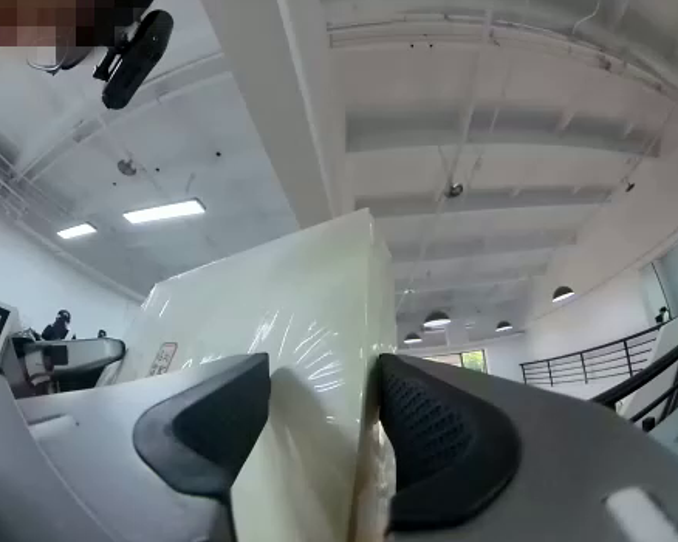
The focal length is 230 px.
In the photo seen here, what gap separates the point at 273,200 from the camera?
318.3 centimetres

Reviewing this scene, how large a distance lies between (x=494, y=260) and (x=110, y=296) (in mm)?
8949

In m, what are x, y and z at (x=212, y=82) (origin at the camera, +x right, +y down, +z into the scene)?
(-1.051, -1.555, 1.424)

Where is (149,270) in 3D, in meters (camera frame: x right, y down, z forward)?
(-4.906, 0.119, 5.060)

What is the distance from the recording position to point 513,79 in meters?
1.558

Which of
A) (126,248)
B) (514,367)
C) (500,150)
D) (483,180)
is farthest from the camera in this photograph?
(514,367)

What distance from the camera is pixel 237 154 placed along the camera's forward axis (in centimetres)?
236.5

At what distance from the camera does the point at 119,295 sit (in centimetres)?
446.5

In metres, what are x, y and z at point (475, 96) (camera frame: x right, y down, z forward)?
(1.339, -1.590, 1.699)

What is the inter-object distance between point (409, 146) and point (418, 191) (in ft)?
3.497

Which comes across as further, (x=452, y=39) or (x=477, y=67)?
(x=477, y=67)

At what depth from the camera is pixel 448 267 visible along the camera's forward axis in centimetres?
497.8

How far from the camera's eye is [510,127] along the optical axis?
82.40 inches

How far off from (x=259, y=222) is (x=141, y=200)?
1987 mm

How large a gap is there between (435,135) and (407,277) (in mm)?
3482

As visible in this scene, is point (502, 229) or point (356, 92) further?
point (502, 229)

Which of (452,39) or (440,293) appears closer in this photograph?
(452,39)

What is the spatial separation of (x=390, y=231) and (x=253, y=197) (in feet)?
7.807

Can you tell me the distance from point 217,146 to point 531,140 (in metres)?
3.718

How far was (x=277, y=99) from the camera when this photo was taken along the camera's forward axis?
2.154 ft

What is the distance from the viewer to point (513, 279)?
17.257ft

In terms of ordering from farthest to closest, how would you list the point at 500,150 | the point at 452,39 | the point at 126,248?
the point at 126,248, the point at 500,150, the point at 452,39

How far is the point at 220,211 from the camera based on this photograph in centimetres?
332.5
